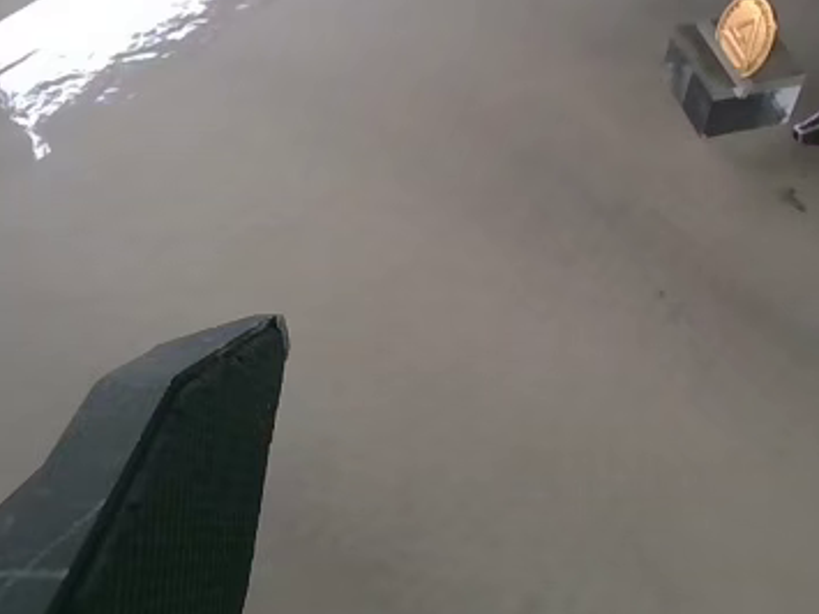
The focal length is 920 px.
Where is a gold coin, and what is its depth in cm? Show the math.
Position in the image: (750, 24)
Endpoints: (726, 56), (771, 10)
Span in pixels = √((771 − 726)² + (56 − 10)²) = 64 px
Physical span ≈ 1.8 cm
Distance = focal length × physical span / span in pixels = 920 × 1.8 / 64 = 25.9 cm
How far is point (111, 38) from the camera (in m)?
0.29
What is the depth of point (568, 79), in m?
0.28
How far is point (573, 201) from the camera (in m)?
0.26
